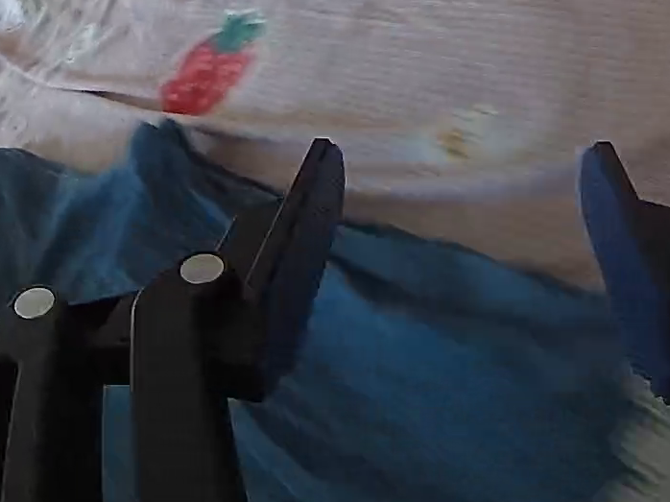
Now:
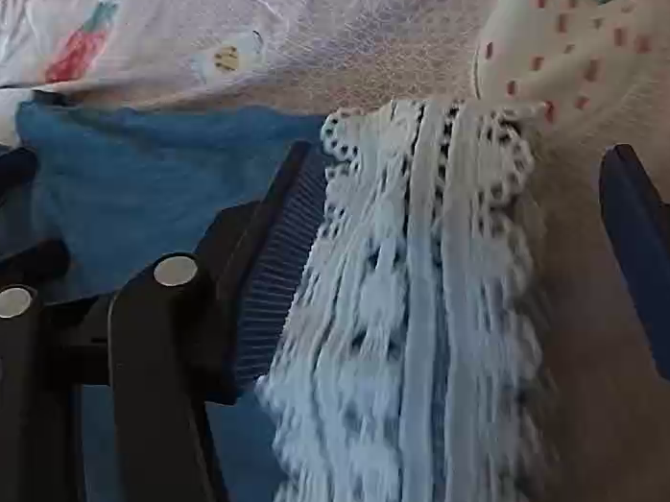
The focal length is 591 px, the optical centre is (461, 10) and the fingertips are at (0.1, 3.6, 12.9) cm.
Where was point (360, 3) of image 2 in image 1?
[634, 109]
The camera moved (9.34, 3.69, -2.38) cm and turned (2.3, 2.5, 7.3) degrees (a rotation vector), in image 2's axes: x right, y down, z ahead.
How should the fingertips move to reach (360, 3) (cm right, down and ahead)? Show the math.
Match in image 1: (634, 109)
Lens distortion: small
With the camera's turn undone = (634, 109) rotated by (-2.3, -2.5, -7.3) degrees = (620, 111)
Disparity in x = 620 - 360 = 260 px
Pixels from centre = 620 - 461 = 159 px
Depth = (focal length × move right - pixels from centre × move ahead) / disparity = (591 × 9.34 - 159 × (-2.38)) / 260 = (5519.94 - (-378.42)) / 260 = 5898.36 / 260 = 22.7 cm
Right of the camera = (x - centre x) × depth / focal length = (360 - 461) × 22.7 / 591 = -3.9 cm
Down from the camera = (y - centre y) × depth / focal length = (3 - 10) × 22.7 / 591 = -0.3 cm
From the fingertips = (right, down, depth) - fingertips = (-3.9, -0.3, 22.7) - (0.1, 3.6, 12.9) = (-4.0, -3.9, 9.8) cm
Between the fingers? no
